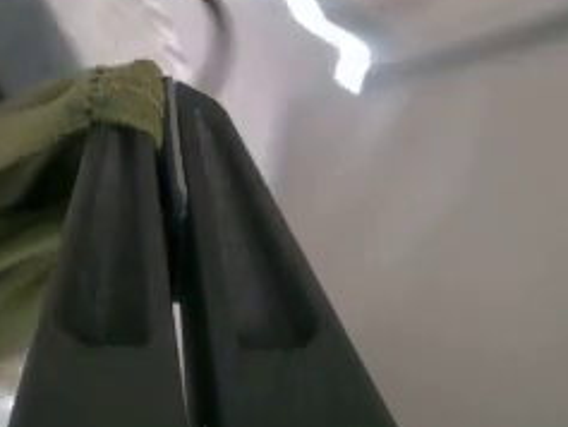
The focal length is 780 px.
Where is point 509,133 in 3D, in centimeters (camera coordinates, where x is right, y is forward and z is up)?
(33.9, 130.3, 12.9)

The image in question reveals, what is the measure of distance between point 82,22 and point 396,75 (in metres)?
0.847

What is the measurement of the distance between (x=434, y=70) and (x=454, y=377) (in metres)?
0.555

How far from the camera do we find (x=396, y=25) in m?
1.646

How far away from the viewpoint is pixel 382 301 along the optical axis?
1281 mm

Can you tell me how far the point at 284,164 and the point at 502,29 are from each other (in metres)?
0.473

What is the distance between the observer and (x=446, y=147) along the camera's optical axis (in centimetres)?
135.2

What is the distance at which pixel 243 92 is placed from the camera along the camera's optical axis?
1488 millimetres

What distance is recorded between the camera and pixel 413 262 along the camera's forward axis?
4.204ft

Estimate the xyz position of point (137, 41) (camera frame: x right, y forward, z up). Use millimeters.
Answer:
(-139, 728, 166)

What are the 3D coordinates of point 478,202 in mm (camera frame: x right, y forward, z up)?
(284, 1275, 21)

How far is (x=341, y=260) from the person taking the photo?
4.442 feet

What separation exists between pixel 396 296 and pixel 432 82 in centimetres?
40.3

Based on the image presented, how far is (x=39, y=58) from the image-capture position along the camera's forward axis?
82.8 cm

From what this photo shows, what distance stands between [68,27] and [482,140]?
759 mm

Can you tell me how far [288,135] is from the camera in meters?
1.557

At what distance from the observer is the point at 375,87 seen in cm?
150.3

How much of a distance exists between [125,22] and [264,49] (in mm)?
861
